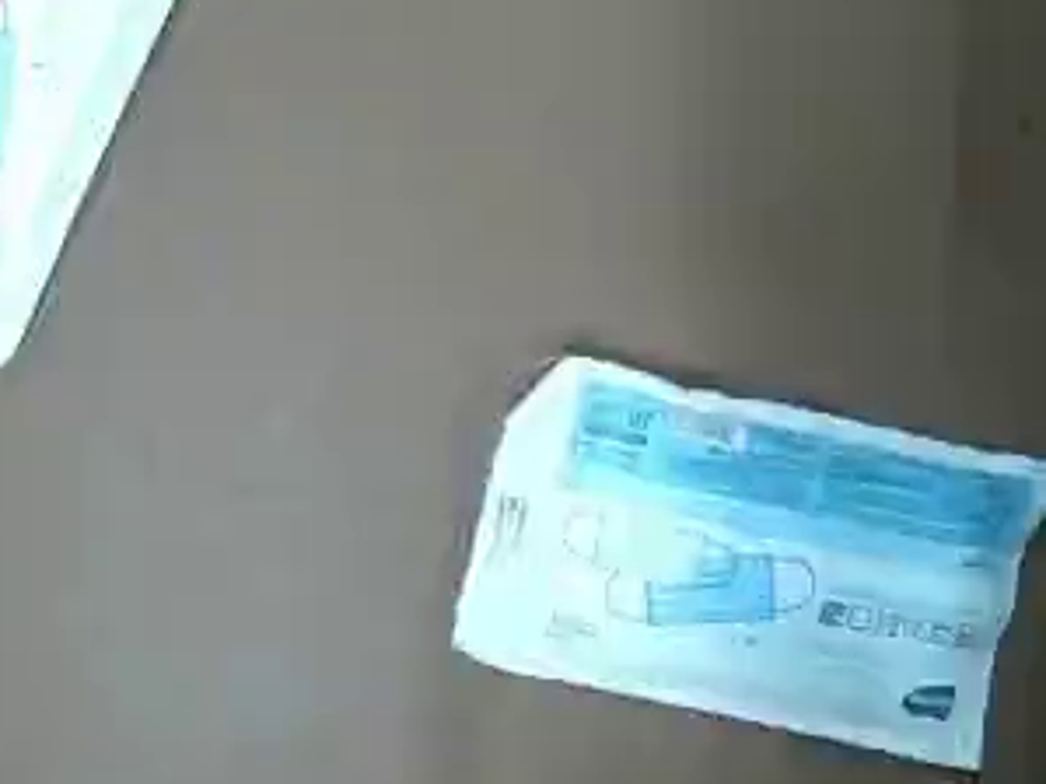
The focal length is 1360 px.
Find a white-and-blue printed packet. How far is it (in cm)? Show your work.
Position in the image: (795, 568)
Endpoints: (484, 501), (1010, 618)
Span in the image = sqrt((1010 - 484)^2 + (618 - 501)^2) = 539 px
True span: about 24.1 cm
Depth = focal length * true span / span in the image = 1360 * 24.1 / 539 = 60.8 cm
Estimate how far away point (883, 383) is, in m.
0.598
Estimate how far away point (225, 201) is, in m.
0.597
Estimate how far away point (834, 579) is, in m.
0.599
